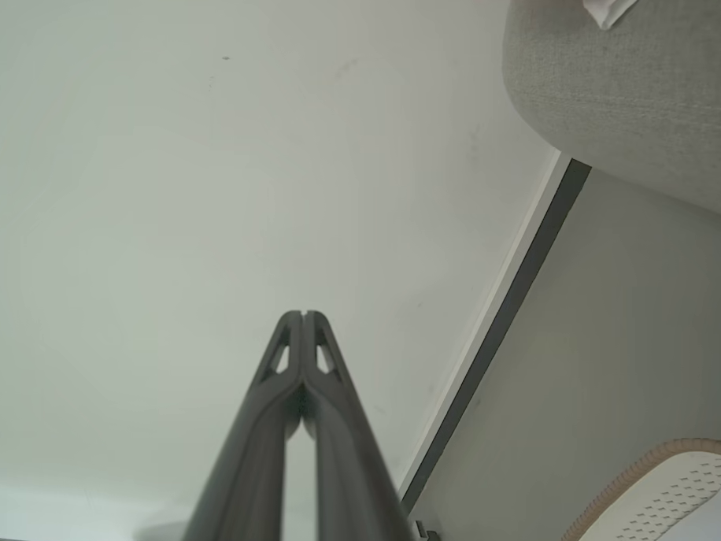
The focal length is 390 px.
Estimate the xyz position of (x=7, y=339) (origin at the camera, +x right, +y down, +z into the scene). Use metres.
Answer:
(-0.643, 0.122, 0.607)

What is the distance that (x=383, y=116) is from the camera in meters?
0.583

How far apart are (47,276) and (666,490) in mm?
867

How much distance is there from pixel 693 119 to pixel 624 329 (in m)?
0.451

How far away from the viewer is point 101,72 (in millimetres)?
483

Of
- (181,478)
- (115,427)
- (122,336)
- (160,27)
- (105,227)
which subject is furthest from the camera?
(181,478)

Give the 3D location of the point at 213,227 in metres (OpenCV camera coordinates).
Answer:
(-0.237, -0.070, 0.603)

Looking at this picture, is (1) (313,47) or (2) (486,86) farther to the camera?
(2) (486,86)

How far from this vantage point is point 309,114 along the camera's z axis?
562 mm

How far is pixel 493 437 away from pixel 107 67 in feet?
2.969

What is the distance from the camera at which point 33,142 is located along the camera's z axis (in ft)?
1.626

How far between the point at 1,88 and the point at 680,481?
907 millimetres

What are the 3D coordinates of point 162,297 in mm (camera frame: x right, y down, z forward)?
(-348, 46, 638)

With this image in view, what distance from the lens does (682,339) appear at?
1.632 feet

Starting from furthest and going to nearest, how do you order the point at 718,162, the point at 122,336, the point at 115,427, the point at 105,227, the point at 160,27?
the point at 115,427 → the point at 122,336 → the point at 105,227 → the point at 160,27 → the point at 718,162

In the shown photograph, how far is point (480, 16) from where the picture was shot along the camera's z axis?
550mm

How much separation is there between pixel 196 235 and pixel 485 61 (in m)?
0.497

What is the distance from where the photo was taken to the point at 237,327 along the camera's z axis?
0.691m

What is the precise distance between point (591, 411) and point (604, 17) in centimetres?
54.6

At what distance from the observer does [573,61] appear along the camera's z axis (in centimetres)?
26.8

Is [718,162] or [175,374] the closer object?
[718,162]

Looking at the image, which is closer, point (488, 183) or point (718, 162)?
point (718, 162)

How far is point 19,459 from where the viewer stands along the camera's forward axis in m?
0.729
